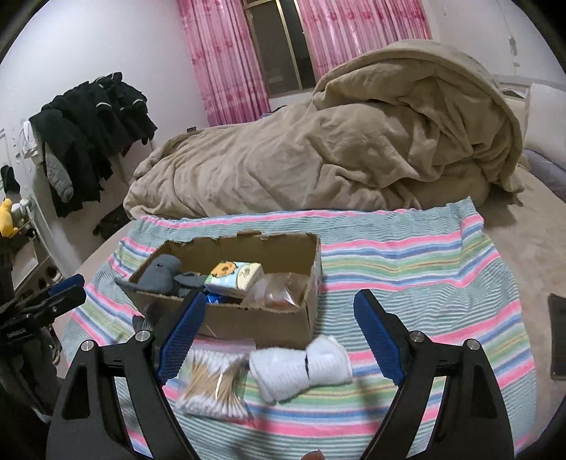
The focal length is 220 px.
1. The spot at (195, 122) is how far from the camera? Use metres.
2.52
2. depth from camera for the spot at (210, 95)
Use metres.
2.44
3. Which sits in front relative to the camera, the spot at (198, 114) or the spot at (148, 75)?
spot at (148, 75)
